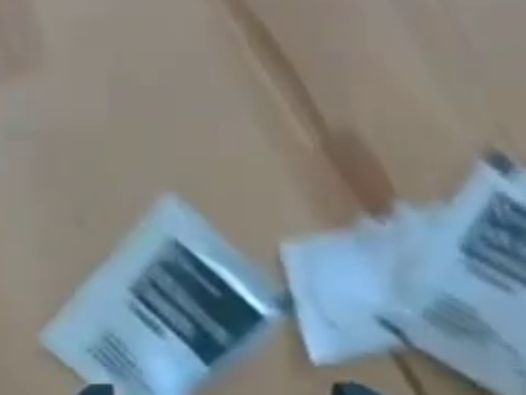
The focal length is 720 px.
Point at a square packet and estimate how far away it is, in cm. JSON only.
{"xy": [172, 314], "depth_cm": 19.9}
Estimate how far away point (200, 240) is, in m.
0.20
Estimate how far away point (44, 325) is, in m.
0.21
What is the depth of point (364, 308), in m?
0.19
